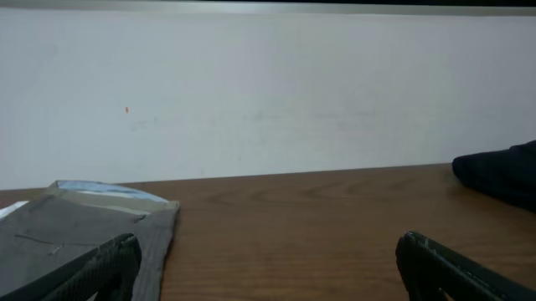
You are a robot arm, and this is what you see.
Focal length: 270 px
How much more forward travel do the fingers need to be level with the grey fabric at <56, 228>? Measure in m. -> 0.204 m
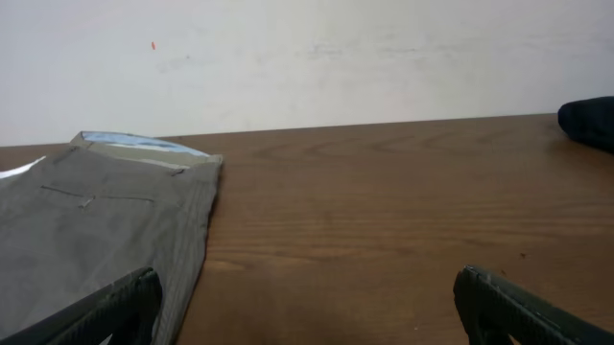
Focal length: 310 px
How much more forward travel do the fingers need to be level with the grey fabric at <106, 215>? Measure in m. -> 0.186 m
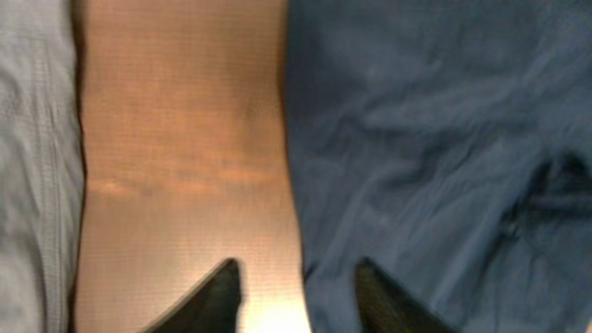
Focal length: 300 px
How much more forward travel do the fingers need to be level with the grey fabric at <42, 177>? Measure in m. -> 0.126 m
